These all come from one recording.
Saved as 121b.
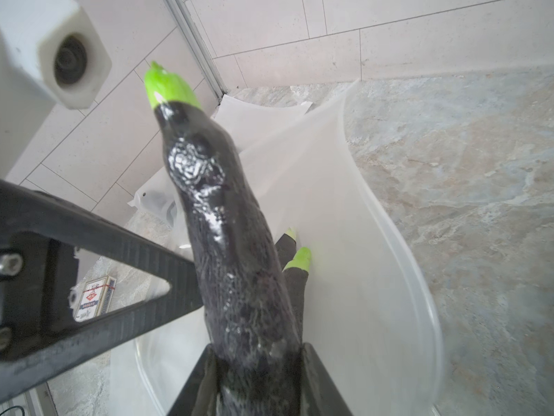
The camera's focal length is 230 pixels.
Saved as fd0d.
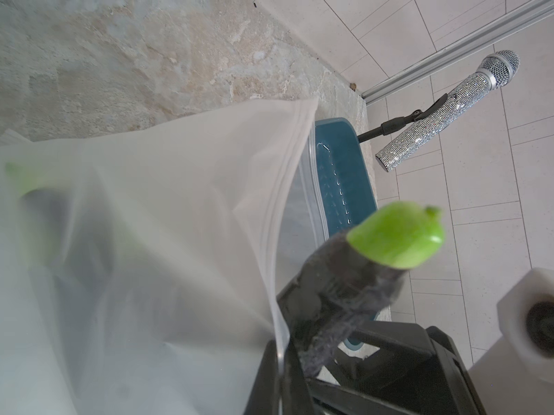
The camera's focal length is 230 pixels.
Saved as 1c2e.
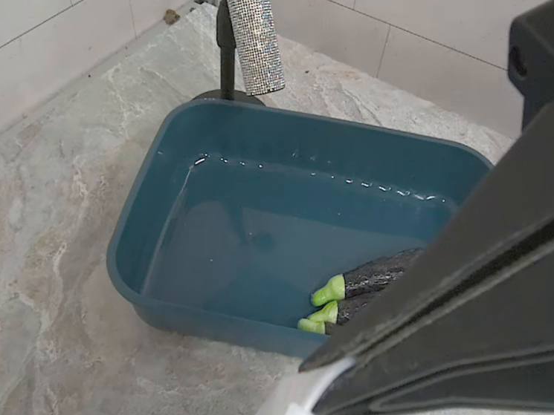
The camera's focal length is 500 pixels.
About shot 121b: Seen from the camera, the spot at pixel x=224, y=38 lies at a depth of 22.7 in.
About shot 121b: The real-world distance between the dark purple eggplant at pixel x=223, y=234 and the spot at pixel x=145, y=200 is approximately 17.7 in.
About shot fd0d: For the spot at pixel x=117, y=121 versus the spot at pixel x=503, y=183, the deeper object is the spot at pixel x=503, y=183.
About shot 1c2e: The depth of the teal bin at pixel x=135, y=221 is 17.8 in.
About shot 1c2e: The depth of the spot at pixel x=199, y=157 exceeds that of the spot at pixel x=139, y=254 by 4.0 in.
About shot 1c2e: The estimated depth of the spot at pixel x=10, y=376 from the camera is 15.9 in.
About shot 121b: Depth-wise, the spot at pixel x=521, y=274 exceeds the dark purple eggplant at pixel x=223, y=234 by 6.3 in.
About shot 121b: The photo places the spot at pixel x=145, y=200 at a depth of 17.7 in.
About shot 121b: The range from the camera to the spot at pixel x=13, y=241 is 2.9 in.
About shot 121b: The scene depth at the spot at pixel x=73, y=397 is 12.5 in.
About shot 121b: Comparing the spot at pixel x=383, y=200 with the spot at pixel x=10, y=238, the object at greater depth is the spot at pixel x=383, y=200.
